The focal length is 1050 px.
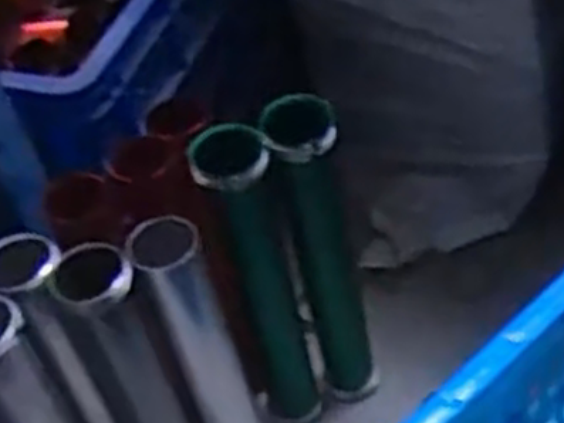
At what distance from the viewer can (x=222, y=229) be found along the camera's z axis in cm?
87.2

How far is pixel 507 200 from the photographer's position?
1.18 m

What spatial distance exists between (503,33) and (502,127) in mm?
100

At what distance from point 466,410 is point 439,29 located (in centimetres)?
51.0

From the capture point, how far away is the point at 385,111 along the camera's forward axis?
110.2 cm

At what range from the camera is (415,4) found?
3.341 ft

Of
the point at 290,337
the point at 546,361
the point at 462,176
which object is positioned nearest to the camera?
the point at 546,361

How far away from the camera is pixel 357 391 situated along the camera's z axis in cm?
105.2

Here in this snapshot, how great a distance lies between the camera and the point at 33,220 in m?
0.81

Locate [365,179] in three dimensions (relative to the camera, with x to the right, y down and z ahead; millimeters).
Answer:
(95, -36, 1179)

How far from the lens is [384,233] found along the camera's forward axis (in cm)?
120.1

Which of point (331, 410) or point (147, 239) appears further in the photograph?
point (331, 410)

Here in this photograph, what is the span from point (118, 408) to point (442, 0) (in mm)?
490

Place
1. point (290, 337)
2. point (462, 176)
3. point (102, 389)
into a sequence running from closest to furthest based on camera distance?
point (102, 389)
point (290, 337)
point (462, 176)

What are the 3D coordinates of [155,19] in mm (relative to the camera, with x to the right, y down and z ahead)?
(-109, -167, 922)

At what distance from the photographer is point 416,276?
1150mm

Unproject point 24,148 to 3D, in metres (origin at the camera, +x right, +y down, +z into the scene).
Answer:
(-0.190, -0.047, 0.793)

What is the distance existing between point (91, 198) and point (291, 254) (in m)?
0.18

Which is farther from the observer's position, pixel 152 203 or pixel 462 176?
pixel 462 176

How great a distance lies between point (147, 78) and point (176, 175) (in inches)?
5.29

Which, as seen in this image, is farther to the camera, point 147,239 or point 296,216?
point 296,216

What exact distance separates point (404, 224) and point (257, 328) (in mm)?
318

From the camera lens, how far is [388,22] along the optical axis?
102.9cm
